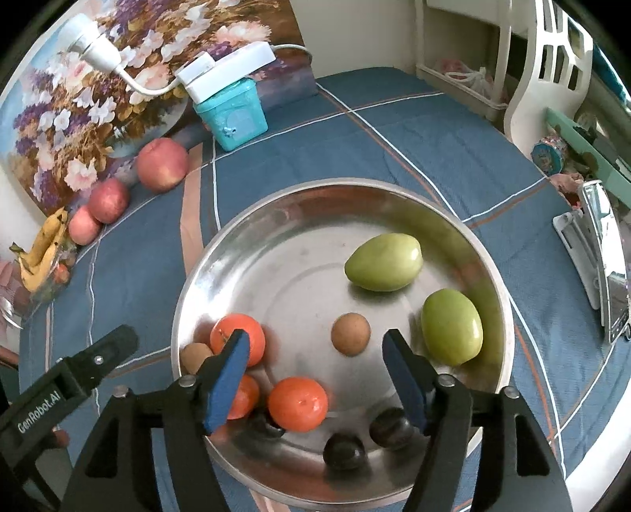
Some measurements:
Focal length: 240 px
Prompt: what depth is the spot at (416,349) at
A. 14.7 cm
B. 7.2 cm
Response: A. 14.7 cm

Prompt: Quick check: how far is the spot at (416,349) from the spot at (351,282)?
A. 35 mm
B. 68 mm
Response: B. 68 mm

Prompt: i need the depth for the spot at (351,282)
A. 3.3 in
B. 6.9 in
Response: B. 6.9 in

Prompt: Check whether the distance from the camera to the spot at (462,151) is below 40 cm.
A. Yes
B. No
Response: A. Yes

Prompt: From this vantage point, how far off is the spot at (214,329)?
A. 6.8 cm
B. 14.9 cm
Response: B. 14.9 cm

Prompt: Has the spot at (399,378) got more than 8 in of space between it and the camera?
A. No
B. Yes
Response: A. No

